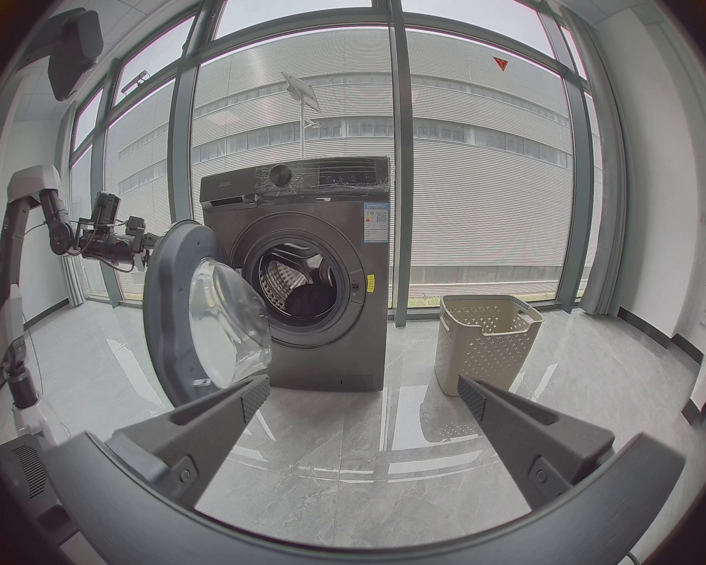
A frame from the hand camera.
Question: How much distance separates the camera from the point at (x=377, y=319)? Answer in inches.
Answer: 24.4 inches

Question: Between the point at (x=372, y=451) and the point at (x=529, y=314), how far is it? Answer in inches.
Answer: 29.9 inches

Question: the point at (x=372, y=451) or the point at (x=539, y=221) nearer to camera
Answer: the point at (x=372, y=451)

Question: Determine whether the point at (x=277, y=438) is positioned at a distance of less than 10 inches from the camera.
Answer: no

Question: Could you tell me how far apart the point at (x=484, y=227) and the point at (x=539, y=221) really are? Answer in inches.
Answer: 19.5 inches

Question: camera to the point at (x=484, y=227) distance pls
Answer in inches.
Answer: 42.6 inches

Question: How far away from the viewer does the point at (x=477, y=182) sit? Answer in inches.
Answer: 38.9 inches

